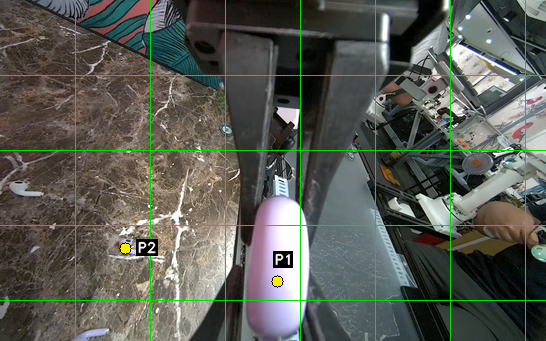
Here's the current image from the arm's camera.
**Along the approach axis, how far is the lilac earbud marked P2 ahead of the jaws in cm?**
about 14 cm

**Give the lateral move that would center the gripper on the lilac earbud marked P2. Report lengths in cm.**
left by 20 cm

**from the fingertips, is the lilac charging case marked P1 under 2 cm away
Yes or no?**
no

